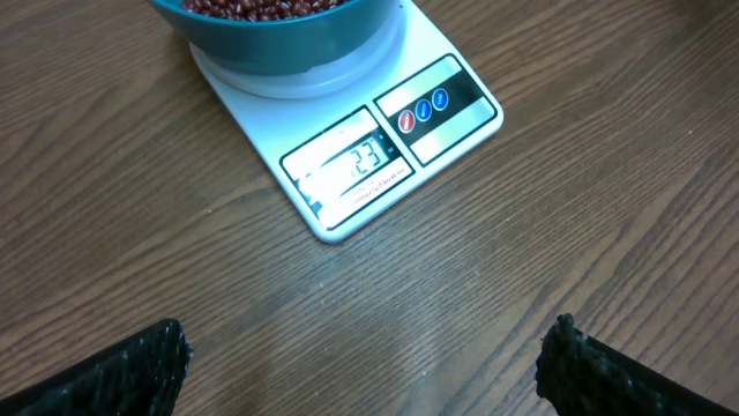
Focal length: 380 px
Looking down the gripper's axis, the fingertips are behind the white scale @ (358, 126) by 17.0 centimeters.
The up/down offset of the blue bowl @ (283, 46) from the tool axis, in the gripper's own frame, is 6.3 centimeters up.
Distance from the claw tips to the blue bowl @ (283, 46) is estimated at 15.0 centimeters.
